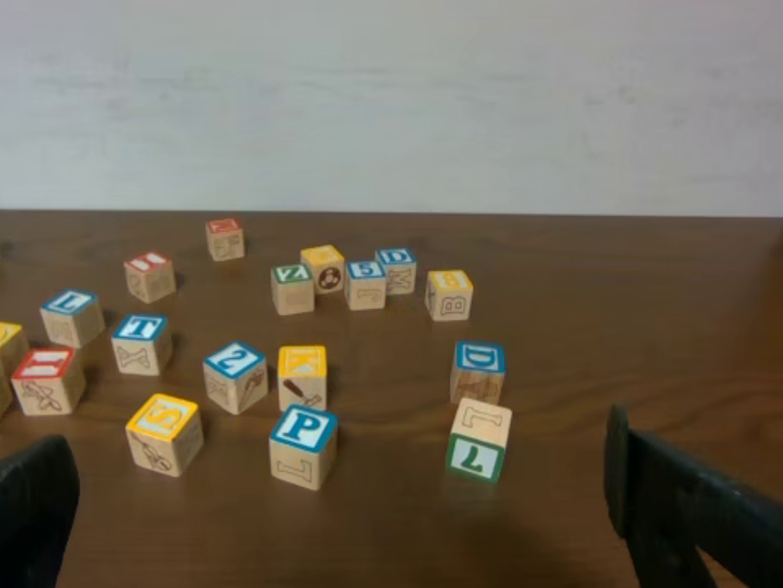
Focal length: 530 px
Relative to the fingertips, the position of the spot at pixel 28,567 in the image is lower.
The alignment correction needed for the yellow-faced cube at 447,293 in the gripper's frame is 8.8 cm right and 10.7 cm down.
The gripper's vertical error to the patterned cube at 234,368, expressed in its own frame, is 11.1 cm down.
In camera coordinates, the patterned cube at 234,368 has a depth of 33.2 cm.
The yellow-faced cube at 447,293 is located 34.5 cm from the end effector's fingertips.
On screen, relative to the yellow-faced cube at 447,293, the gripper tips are lower.
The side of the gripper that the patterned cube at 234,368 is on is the left.
